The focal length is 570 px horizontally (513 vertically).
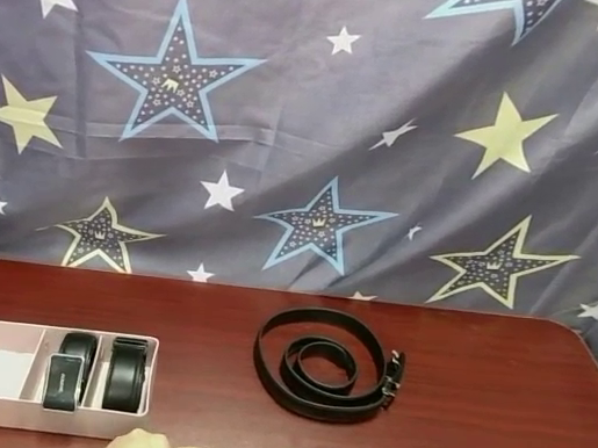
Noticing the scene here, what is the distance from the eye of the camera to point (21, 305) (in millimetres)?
744

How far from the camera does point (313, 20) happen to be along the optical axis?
0.644 m

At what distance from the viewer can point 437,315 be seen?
0.926 m

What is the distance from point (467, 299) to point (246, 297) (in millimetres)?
328

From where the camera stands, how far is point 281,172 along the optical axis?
0.724 metres

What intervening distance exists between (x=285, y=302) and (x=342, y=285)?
9.2 centimetres

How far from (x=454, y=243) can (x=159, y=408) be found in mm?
457

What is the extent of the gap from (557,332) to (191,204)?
0.578 m

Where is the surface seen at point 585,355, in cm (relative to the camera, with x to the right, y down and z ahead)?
(39.1, 20.5, 90.1)

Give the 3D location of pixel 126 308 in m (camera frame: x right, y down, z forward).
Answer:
(-0.248, 0.138, 0.796)

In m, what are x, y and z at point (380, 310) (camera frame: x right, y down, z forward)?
(0.119, 0.147, 0.913)

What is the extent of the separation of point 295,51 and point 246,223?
281 mm

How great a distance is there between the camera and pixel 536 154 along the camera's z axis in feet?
2.310

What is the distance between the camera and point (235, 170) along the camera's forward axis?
74.1cm

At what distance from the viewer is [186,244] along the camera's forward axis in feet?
2.787

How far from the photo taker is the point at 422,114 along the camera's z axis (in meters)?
0.713

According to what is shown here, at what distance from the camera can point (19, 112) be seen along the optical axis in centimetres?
65.4
